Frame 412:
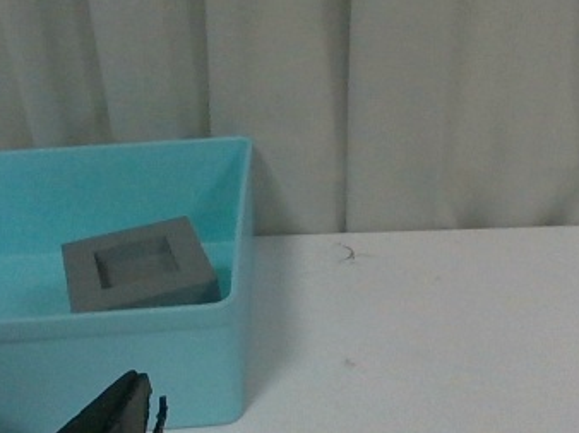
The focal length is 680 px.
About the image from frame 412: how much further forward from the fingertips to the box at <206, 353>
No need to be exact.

9 inches

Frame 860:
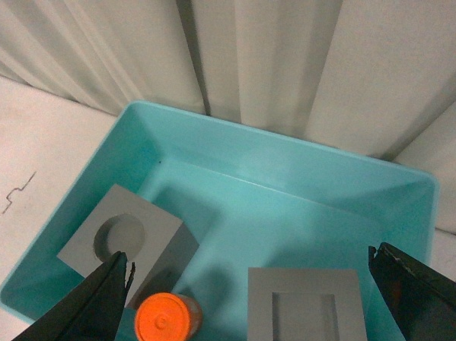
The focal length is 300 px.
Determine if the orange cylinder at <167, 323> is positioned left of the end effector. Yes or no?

yes

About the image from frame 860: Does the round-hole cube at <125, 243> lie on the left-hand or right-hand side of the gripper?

left

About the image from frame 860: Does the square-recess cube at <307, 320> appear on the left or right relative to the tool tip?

right

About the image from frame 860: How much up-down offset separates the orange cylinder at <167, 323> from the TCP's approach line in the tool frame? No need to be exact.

6 inches down

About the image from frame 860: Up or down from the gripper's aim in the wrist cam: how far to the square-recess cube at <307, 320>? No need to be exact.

6 inches down

